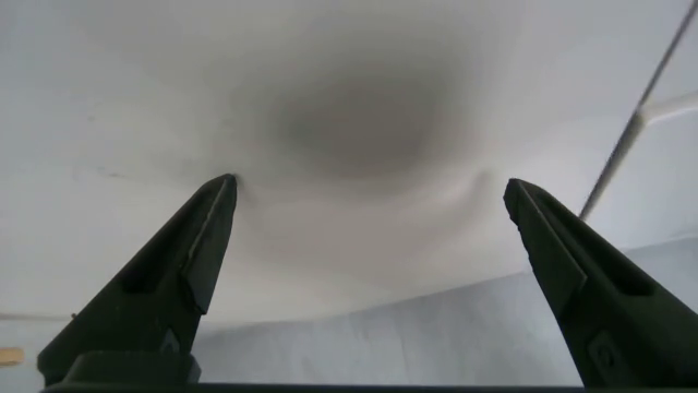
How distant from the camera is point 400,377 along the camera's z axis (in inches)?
25.30

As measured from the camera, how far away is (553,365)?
547mm

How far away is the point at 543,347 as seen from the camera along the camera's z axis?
0.559m

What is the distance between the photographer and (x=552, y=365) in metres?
0.547
